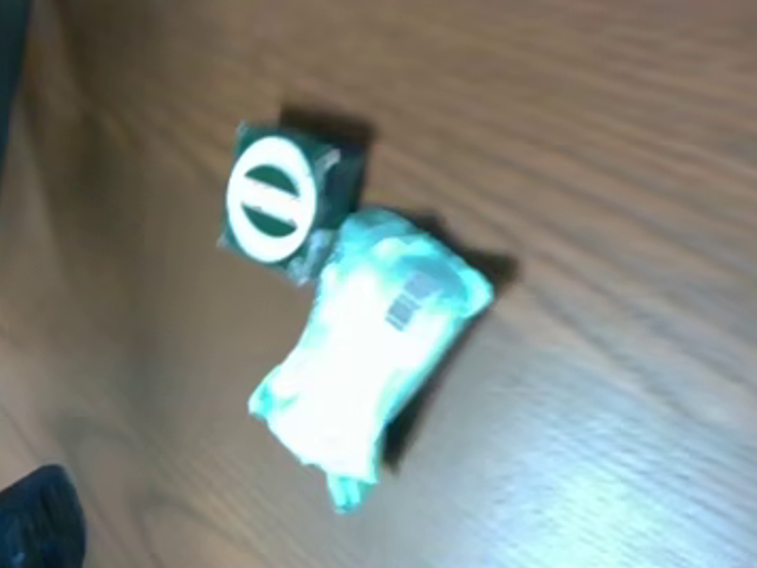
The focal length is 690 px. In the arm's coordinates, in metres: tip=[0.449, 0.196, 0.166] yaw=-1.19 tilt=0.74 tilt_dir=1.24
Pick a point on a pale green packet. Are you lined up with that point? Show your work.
Pale green packet: at (405, 294)
Where the gripper would land if it went straight down: (697, 366)
Gap right in the image ≈ -0.105 m
Gap up in the image ≈ 0.022 m
Image right, in the arm's axes = (cos(yaw), sin(yaw)) = (cos(-1.19), sin(-1.19)) = (0.372, -0.928)
Image up, in the arm's axes = (-sin(yaw), cos(yaw)) = (0.928, 0.372)
Move = gap right * image right + gap up * image up = -0.105 * (0.372, -0.928) + 0.022 * (0.928, 0.372) = (-0.019, 0.106) m
Target = tip + move = (0.449, 0.196) + (-0.019, 0.106) = (0.430, 0.302) m
Length of the move = sqrt((-0.019)^2 + 0.106^2) = 0.108 m
Lined up (within 0.02 m)? 0.108 >= 0.02, so no
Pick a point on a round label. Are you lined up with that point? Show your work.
Round label: at (273, 188)
Where the gripper would land if it went straight down: (697, 366)
Gap right in the image ≈ -0.179 m
Gap up in the image ≈ 0.069 m
Image right, in the arm's axes = (cos(yaw), sin(yaw)) = (cos(-1.19), sin(-1.19)) = (0.372, -0.928)
Image up, in the arm's axes = (-sin(yaw), cos(yaw)) = (0.928, 0.372)
Move = gap right * image right + gap up * image up = -0.179 * (0.372, -0.928) + 0.069 * (0.928, 0.372) = (-0.003, 0.192) m
Target = tip + move = (0.449, 0.196) + (-0.003, 0.192) = (0.446, 0.388) m
Length of the move = sqrt((-0.003)^2 + 0.192^2) = 0.192 m
Lined up (within 0.02 m)? 0.192 >= 0.02, so no
